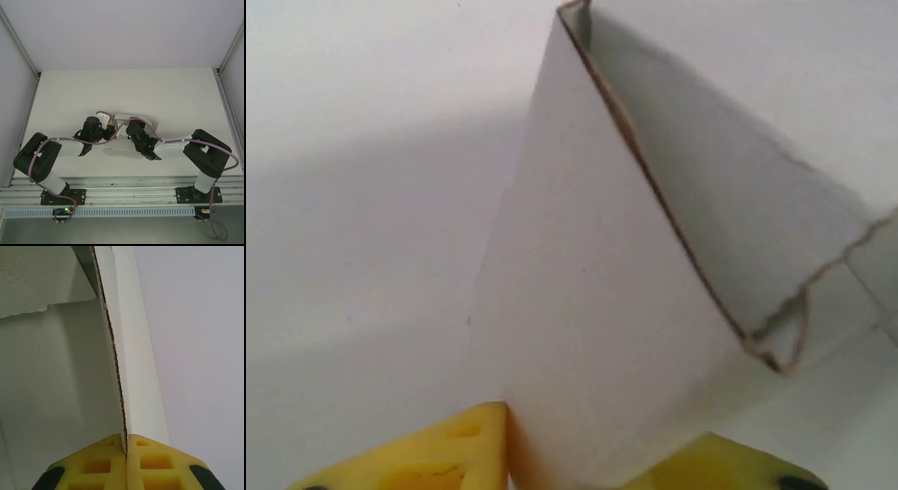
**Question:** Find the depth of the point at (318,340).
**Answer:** 0.139 m.

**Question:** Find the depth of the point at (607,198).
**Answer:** 0.063 m.

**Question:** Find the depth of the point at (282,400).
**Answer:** 0.129 m.

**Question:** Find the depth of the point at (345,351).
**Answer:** 0.139 m.

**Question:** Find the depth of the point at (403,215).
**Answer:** 0.165 m.

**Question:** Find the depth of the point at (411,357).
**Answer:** 0.144 m.

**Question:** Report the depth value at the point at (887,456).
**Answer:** 0.171 m.

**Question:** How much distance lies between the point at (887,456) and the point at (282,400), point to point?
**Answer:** 0.179 m.

